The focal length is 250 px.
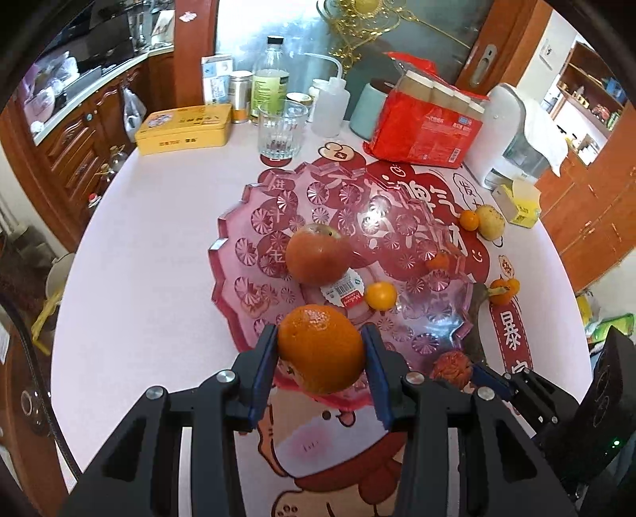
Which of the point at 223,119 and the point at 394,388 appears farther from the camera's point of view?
the point at 223,119

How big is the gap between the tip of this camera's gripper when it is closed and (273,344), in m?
0.033

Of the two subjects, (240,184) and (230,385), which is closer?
(230,385)

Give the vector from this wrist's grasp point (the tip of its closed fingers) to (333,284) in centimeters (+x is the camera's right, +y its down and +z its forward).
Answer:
(2.0, -1.7, 15.1)

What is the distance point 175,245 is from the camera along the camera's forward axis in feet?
0.887

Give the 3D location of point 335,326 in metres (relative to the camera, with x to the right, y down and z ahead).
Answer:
(0.008, 0.024, 0.103)

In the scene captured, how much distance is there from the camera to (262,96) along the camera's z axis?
0.371 metres

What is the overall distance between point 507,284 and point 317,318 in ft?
1.198

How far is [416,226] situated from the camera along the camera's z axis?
29.5 cm

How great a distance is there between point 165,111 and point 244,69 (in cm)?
18.6

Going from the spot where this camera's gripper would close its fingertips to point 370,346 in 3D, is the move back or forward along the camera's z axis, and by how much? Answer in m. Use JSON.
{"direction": "back", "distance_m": 0.030}

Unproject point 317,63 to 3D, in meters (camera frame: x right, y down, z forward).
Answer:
(0.002, -0.473, 0.411)

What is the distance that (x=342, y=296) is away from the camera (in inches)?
10.91

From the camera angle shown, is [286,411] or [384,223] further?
[384,223]

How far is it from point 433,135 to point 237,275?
0.456 metres

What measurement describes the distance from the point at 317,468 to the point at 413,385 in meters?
0.191

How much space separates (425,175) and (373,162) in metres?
0.125

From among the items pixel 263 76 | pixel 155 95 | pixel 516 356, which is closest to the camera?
pixel 516 356

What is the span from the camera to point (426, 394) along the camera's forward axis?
0.068m

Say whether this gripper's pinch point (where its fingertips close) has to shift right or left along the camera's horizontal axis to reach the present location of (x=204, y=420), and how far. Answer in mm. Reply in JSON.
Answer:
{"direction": "left", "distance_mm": 33}

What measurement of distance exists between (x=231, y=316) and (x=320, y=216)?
0.583 feet

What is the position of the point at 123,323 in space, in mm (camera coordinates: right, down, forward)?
(-219, 60, 209)

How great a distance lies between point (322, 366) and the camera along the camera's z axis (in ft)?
0.316

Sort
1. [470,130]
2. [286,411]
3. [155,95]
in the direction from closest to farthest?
[286,411] → [470,130] → [155,95]

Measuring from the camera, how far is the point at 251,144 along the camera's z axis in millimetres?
399

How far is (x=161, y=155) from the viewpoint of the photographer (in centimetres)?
34.8

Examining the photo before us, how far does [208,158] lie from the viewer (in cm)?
36.1
